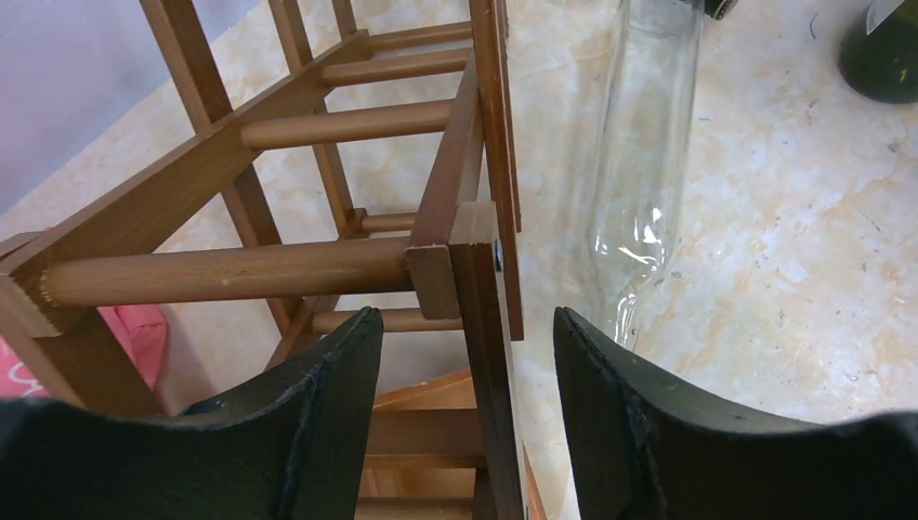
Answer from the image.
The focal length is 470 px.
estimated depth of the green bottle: 292 mm
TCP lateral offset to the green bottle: Right: 260 mm
